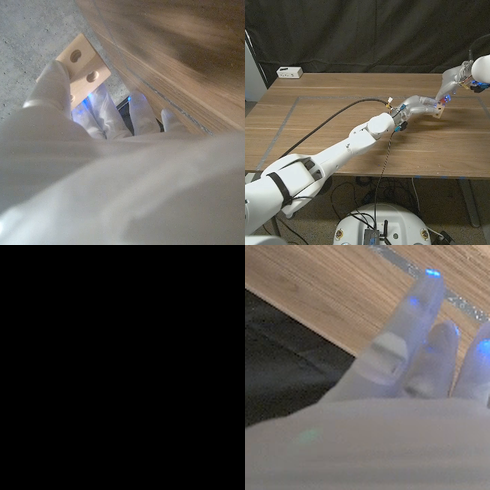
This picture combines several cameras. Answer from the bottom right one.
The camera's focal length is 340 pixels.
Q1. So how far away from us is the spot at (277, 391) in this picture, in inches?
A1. 23.5 in

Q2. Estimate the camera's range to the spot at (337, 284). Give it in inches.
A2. 19.8 in

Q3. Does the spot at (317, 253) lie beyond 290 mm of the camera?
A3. yep

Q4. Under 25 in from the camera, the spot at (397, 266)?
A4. yep

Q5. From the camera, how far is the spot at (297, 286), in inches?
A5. 21.9 in

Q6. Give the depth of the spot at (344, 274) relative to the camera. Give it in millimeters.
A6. 475 mm

